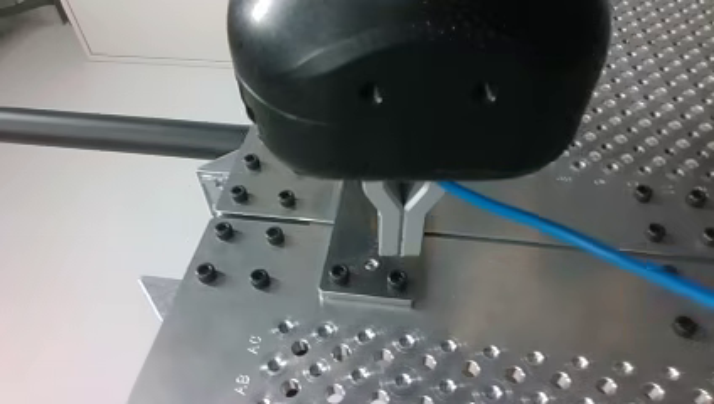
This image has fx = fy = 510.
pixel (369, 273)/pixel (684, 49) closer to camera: Pixel (369, 273).
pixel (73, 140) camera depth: 417 mm.
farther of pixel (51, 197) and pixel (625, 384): Pixel (51, 197).
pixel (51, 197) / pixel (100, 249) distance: 244 mm.
